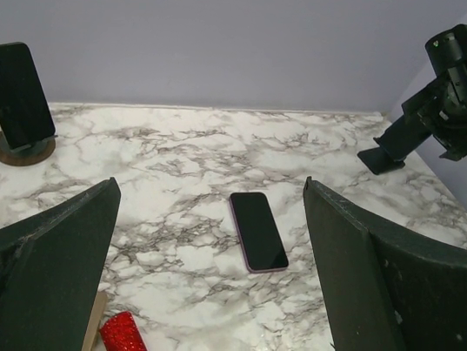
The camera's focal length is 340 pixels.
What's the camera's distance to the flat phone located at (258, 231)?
~56.7 centimetres

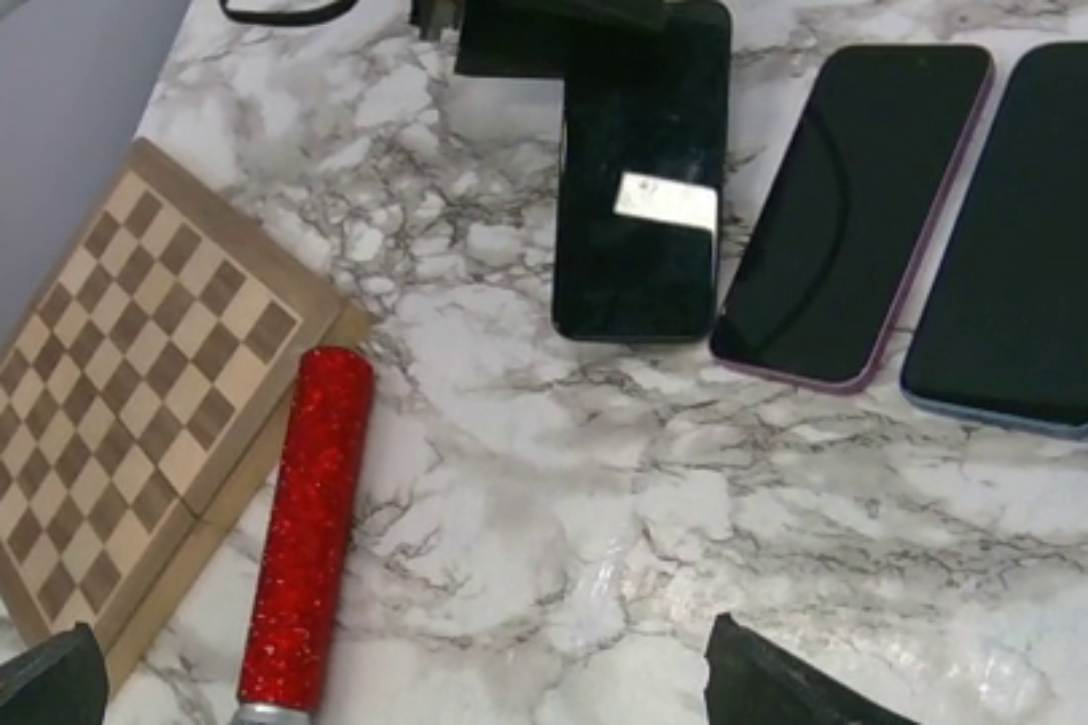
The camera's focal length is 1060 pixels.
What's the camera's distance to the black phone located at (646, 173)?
~45.4 centimetres

